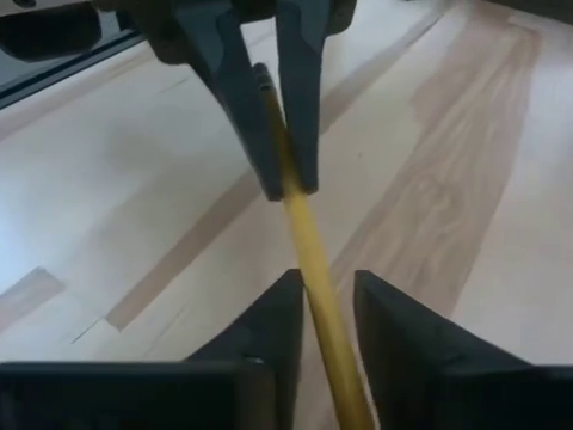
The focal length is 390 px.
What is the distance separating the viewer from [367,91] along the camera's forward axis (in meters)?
0.230

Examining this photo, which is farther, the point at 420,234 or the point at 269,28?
the point at 269,28

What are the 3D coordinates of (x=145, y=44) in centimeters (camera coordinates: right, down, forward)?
(-9.0, -10.9, 24.9)

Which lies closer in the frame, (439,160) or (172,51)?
(172,51)

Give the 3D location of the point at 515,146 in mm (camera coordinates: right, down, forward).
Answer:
(122, -37, 204)

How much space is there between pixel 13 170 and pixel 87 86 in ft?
0.226

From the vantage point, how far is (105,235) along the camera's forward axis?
6.01 inches

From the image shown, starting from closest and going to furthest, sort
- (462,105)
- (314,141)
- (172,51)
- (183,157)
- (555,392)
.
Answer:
(555,392) < (314,141) < (172,51) < (183,157) < (462,105)

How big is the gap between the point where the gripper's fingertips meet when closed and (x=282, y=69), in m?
0.062

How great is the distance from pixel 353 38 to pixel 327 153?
0.416 feet

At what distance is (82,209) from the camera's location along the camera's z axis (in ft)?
0.526

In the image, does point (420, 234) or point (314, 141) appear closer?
point (314, 141)

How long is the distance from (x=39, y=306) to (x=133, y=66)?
157 mm

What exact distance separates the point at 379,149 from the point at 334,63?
0.279ft

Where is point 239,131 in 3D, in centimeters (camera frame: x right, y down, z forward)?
(-1.3, -2.4, 11.0)

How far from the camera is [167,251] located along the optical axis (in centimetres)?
15.0

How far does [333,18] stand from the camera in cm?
13.9

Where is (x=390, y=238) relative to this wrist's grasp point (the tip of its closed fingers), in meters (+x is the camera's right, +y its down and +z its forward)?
(0.031, -0.010, 0.050)

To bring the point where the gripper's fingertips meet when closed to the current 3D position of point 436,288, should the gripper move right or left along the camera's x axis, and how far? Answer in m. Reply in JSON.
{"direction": "right", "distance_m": 0.044}

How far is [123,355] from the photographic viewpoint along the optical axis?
123mm

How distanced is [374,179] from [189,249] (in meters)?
0.090

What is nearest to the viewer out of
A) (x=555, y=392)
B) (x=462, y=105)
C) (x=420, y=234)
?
(x=555, y=392)

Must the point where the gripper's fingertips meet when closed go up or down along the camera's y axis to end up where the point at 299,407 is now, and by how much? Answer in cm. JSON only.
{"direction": "down", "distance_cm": 3.9}

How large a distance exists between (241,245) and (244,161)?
0.160ft

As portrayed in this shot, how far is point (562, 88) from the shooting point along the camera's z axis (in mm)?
246

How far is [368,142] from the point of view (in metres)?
0.199

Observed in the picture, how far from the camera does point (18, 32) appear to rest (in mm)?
141
